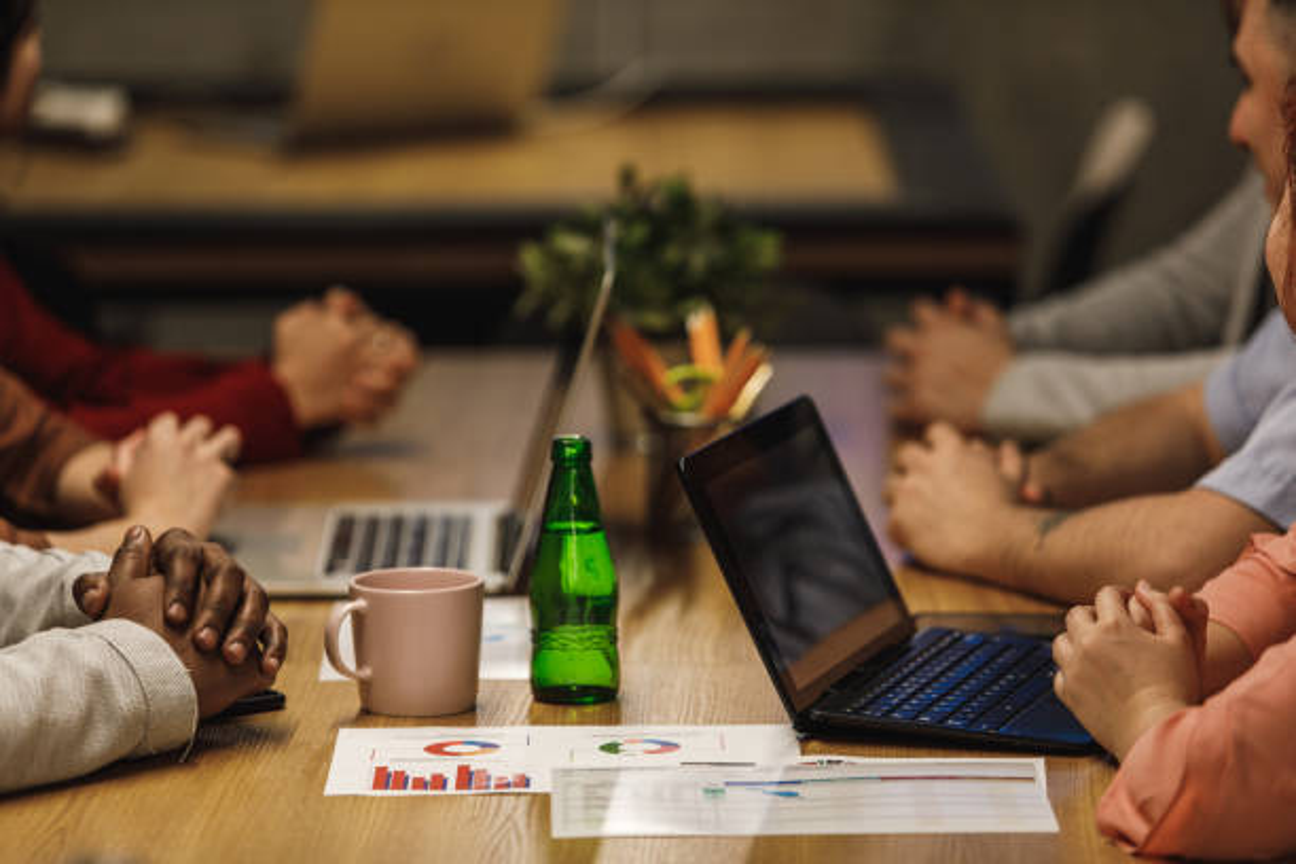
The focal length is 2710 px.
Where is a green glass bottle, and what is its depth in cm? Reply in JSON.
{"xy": [572, 587], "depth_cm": 175.1}
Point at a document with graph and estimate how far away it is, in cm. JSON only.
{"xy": [805, 801], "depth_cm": 159.5}
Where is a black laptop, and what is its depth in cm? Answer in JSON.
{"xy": [854, 604], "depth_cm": 181.4}
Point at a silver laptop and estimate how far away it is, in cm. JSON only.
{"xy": [416, 519], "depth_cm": 217.5}
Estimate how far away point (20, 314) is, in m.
2.446
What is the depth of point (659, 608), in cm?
194.9
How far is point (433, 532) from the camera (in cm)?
213.8
